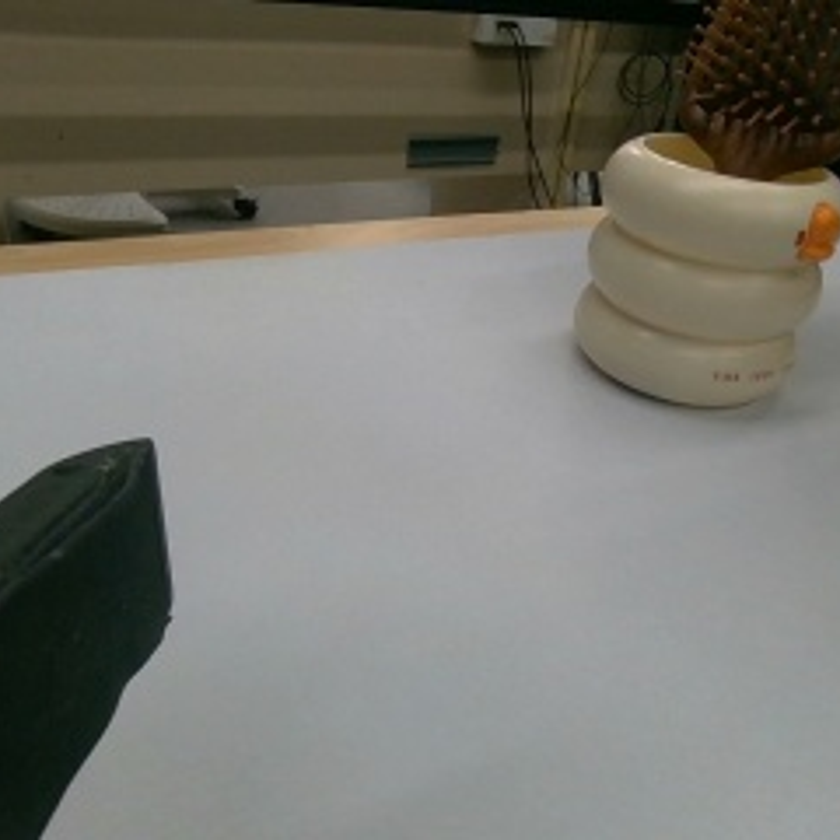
From what you can see, is the cream holder at (708, 246) narrow enough to fit between fingers opened to 20 centimeters?
Options: Yes | No
Yes
How must the hairbrush at (792, 61) translate in the camera frame (left/right, up/down, forward/back) to arrive where the cream holder at (708, 246) is?
Options: right: 3.8 centimeters, up: 7.7 centimeters and back: 1.1 centimeters | left: 3.8 centimeters, up: 7.7 centimeters and back: 1.1 centimeters | right: 3.8 centimeters, down: 7.7 centimeters and back: 1.1 centimeters | left: 3.8 centimeters, down: 7.7 centimeters and back: 1.1 centimeters
left: 3.8 centimeters, down: 7.7 centimeters and back: 1.1 centimeters
